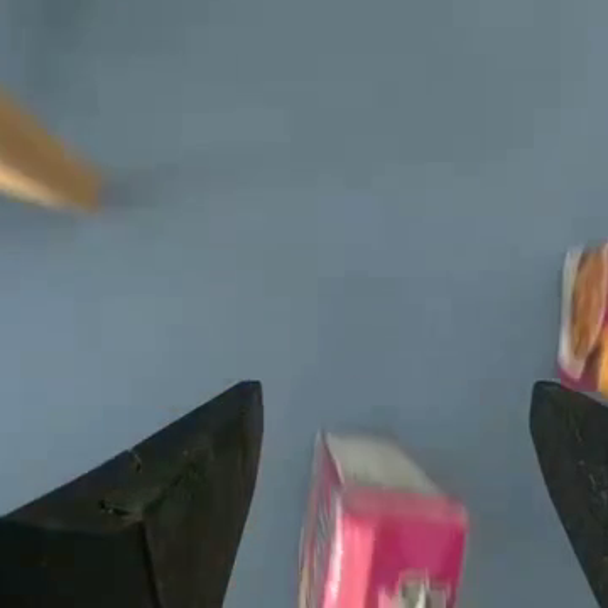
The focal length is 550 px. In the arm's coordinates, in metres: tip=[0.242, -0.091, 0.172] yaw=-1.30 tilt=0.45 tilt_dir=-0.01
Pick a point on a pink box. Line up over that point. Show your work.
Pink box: pixel (387, 541)
Spot straight below the gripper: (324, 374)
Error right in the picture ≈ 0.010 m
Error up in the picture ≈ -0.047 m
Picture right, in the arm's axes = (cos(yaw), sin(yaw)) = (cos(-1.30), sin(-1.30)) = (0.267, -0.964)
Picture up, in the arm's axes = (-sin(yaw), cos(yaw)) = (0.964, 0.267)
Move = error right · picture right + error up · picture up = 0.010 · (0.267, -0.964) + (-0.047) · (0.964, 0.267) = (-0.043, -0.022) m
New position = tip + move = (0.242, -0.091) + (-0.043, -0.022) = (0.199, -0.113) m
Distance to move = √((-0.043)² + (-0.022)²) = 0.048 m
Already lined up (within 0.02 m)? 0.048 ≥ 0.02, so no
